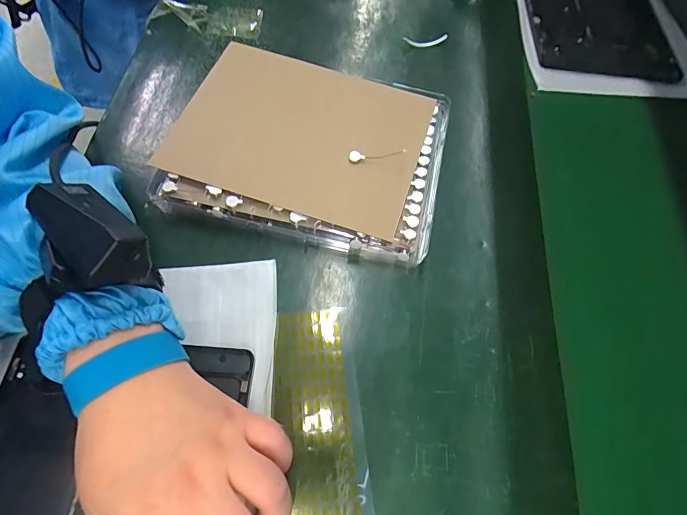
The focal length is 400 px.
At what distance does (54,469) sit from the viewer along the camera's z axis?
237 mm

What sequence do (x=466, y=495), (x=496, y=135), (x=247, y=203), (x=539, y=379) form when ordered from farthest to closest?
(x=496, y=135) > (x=247, y=203) > (x=539, y=379) > (x=466, y=495)

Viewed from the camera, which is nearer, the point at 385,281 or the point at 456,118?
the point at 385,281

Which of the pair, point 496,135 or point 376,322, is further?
point 496,135

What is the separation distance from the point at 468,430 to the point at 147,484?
187 millimetres

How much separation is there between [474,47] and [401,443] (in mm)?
405

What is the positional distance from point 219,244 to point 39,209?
12.2 centimetres

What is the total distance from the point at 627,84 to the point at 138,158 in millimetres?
471

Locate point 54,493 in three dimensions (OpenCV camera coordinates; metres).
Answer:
(-0.168, 0.137, 0.231)

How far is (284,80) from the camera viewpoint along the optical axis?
0.36 metres

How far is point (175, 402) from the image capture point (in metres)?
0.21

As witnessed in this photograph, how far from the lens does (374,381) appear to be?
274 millimetres

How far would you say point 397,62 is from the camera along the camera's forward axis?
16.42 inches

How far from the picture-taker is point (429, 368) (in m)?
0.28

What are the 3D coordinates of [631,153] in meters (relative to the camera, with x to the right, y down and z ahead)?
(0.336, -0.121, 0.470)

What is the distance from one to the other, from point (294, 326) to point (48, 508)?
0.570ft

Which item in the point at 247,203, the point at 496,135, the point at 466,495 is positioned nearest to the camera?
the point at 466,495

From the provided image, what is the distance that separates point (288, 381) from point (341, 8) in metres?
0.42

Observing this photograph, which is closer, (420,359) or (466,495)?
(466,495)

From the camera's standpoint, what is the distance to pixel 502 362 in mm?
283

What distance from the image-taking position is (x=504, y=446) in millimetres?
257

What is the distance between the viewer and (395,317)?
0.30 m

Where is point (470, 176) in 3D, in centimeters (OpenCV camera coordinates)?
(11.3, -7.3, 36.0)
